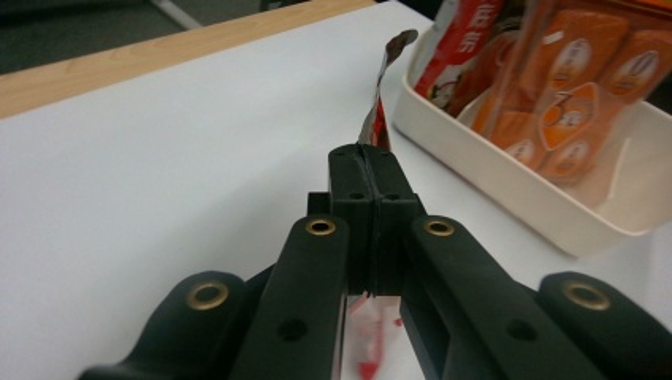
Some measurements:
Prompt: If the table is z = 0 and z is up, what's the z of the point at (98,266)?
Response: 0.000m

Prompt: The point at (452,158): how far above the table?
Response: 0.017m

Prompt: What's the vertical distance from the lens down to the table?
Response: 0.204m

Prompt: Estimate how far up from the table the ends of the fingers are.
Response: 0.128m

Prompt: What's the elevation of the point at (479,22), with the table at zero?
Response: 0.117m

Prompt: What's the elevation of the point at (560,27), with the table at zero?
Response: 0.139m

